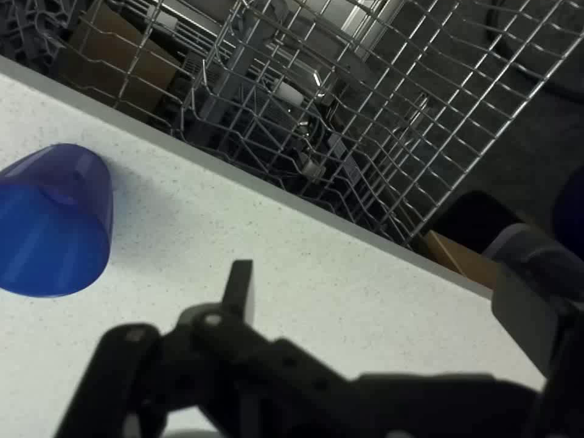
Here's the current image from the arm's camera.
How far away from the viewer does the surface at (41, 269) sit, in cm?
I'd say 25.7 cm.

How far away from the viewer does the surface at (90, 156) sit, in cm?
I'd say 28.7 cm.

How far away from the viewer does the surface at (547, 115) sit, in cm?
I'd say 135.5 cm.

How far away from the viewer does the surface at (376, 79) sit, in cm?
I'd say 60.5 cm.

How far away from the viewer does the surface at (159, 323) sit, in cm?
I'd say 38.6 cm.

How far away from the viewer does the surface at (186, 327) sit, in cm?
I'd say 11.5 cm.

